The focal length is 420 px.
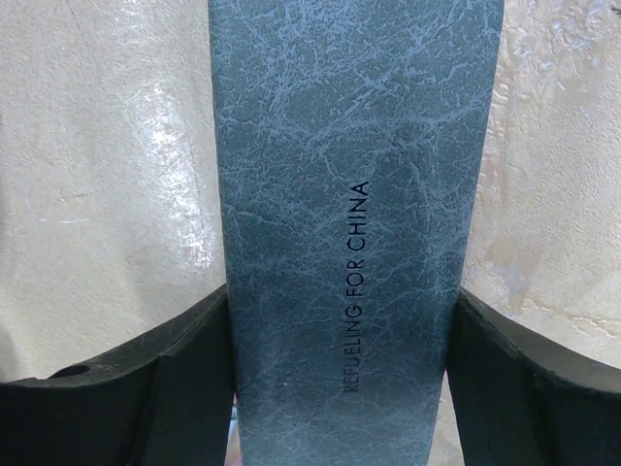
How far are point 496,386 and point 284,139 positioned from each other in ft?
0.238

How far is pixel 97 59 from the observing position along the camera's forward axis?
0.411 feet

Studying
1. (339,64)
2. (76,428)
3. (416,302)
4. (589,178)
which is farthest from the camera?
(589,178)

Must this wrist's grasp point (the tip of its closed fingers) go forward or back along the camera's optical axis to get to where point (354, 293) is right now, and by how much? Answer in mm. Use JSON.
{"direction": "back", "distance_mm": 33}

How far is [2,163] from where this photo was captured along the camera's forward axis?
137 millimetres

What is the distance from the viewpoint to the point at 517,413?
0.074 meters

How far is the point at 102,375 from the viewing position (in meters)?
0.071

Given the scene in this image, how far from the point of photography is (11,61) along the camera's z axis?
126 millimetres

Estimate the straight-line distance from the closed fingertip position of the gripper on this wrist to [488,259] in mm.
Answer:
58

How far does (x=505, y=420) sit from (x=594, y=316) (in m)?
0.112

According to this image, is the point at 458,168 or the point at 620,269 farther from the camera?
the point at 620,269

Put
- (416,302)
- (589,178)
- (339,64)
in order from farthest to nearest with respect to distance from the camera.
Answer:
(589,178) > (416,302) > (339,64)

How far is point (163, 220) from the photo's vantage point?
14.4cm

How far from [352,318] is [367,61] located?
0.219ft

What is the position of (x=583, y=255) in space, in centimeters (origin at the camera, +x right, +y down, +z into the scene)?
(10.4, 0.9, 15.1)

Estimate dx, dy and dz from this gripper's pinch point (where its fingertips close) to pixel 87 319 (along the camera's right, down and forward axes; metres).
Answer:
(-0.092, 0.003, 0.012)

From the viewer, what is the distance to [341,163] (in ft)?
0.334

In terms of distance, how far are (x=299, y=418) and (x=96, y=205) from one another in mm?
94

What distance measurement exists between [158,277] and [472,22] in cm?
12.5

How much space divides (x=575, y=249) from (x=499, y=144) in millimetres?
54

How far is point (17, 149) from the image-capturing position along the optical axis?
0.444ft

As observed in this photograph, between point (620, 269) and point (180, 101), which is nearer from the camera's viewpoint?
point (180, 101)

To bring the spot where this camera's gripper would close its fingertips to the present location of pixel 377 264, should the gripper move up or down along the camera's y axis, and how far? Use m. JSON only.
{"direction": "up", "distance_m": 0.020}

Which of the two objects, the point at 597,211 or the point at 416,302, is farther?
the point at 597,211

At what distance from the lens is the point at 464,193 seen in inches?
4.09

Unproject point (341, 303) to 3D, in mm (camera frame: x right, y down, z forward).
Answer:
(9, 19, 116)

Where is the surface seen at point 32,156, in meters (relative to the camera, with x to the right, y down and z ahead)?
(-0.085, -0.023, 0.136)
